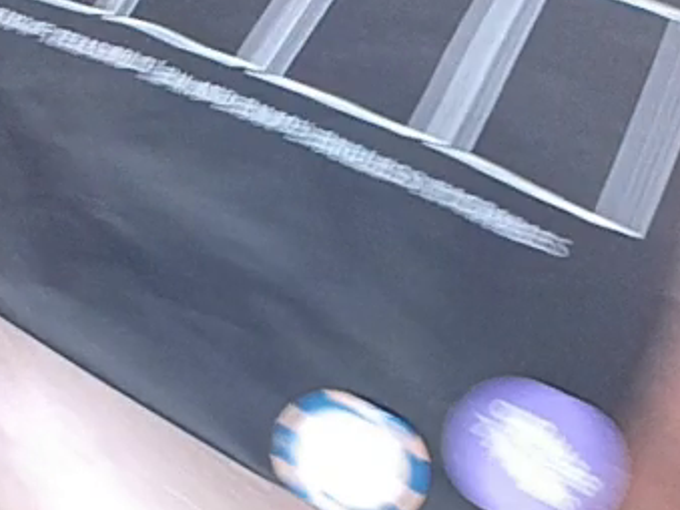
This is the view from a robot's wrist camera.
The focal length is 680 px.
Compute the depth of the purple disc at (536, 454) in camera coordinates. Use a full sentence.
Looking through the camera, the purple disc at (536, 454) is about 8.2 inches away.

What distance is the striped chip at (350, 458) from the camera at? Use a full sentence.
The striped chip at (350, 458) appears at a camera distance of 8.8 inches.

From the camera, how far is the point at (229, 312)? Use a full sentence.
The camera is separated from the point at (229, 312) by 9.4 inches.

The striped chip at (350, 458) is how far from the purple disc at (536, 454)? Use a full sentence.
The estimated distance from the striped chip at (350, 458) to the purple disc at (536, 454) is 2.5 inches.

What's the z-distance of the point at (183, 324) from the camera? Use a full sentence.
The camera depth at the point at (183, 324) is 9.4 inches.

